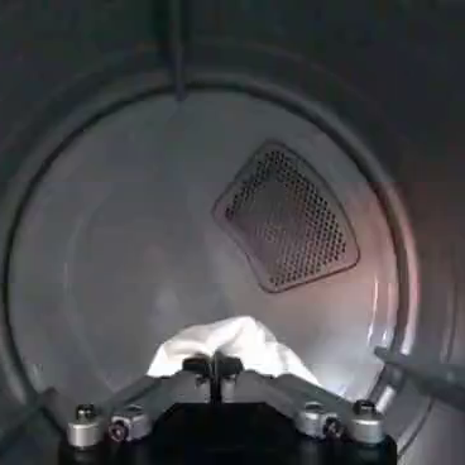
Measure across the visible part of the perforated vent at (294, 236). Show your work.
True size ≈ 21.5 cm
Endpoints: (246, 165), (321, 276)
Size in the image = √((321 − 246)² + (276 − 165)²) = 134 px
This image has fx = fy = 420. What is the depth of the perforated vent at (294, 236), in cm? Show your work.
Depth = focal length × true size ÷ size in the image = 420 × 21.5 ÷ 134 = 67.4 cm
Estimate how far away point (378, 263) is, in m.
0.645
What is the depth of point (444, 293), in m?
0.565
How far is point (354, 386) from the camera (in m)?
0.641
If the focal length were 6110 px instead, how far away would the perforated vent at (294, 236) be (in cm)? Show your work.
Depth = focal length × true size ÷ size in the image = 6110 × 21.5 ÷ 134 = 980.3 cm
